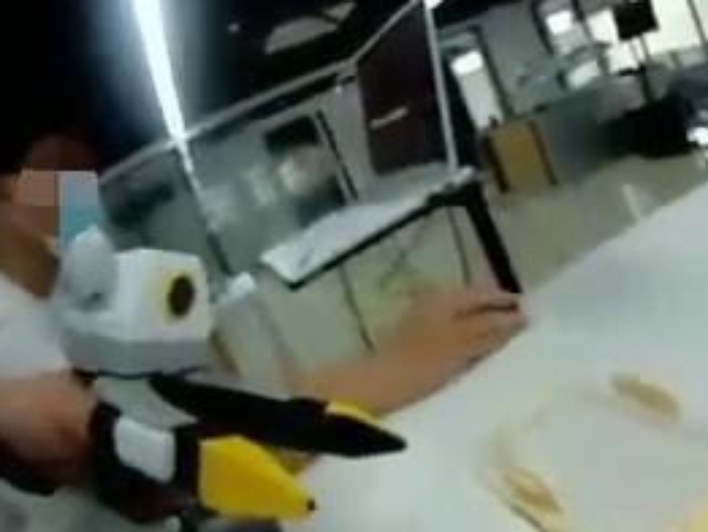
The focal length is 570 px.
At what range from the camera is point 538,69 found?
499.9 cm

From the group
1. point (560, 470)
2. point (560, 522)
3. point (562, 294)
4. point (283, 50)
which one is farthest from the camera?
point (283, 50)

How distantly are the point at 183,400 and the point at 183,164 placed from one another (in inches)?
210.04

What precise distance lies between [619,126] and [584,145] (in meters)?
0.377

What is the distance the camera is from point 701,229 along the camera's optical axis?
58.7 centimetres

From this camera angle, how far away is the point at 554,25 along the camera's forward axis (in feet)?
15.943

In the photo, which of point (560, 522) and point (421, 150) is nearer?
point (560, 522)

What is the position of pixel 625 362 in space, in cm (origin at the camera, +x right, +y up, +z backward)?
(20.9, -7.5, -40.7)

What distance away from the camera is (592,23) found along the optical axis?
4.702 meters

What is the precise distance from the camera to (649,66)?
4.398 meters

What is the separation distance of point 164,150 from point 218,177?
2.052 ft

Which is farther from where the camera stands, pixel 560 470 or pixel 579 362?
pixel 579 362

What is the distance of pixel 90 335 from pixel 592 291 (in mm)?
488

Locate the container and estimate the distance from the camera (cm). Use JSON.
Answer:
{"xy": [619, 470], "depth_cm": 29.6}

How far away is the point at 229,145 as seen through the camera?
527.9 centimetres

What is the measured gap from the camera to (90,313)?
0.283m

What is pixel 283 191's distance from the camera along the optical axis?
5.271 meters

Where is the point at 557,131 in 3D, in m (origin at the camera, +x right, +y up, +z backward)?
(1.685, 1.176, -4.611)
